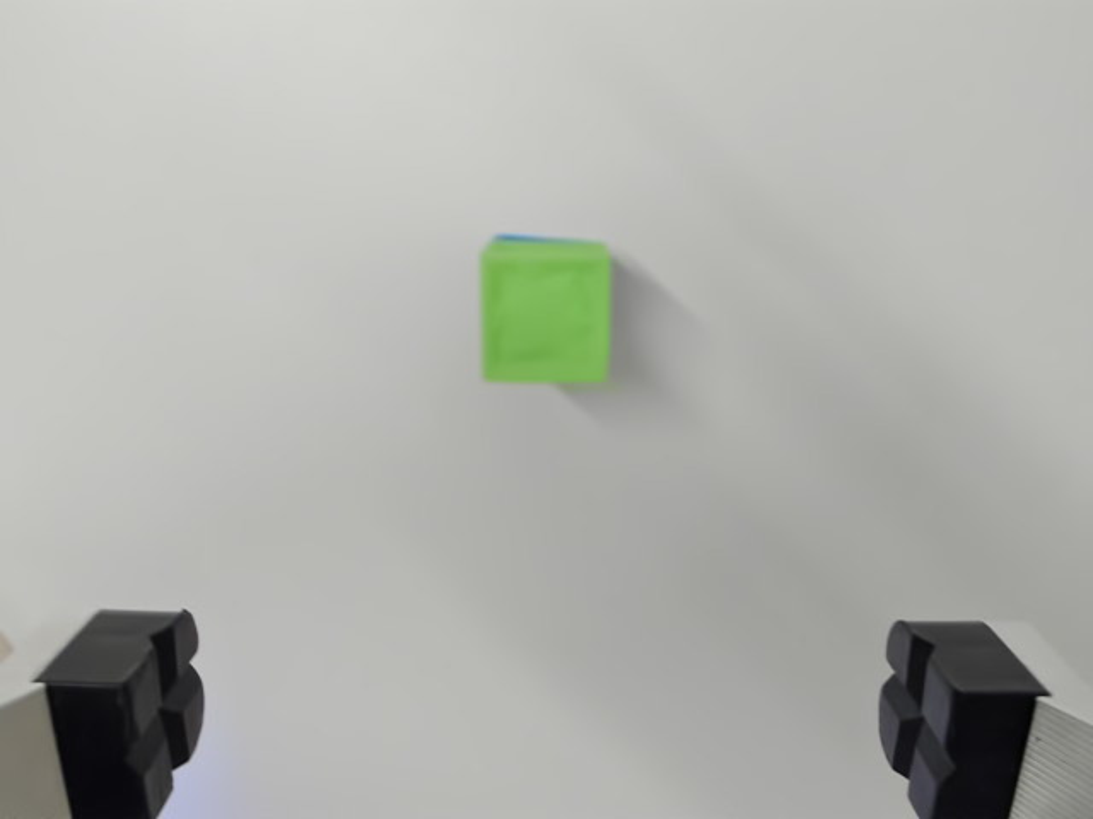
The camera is 45.7 cm above the tabletop.
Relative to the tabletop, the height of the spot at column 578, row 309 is 9.7 cm.
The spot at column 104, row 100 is 0.0 cm above the tabletop.
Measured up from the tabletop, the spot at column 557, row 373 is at 9.8 cm.
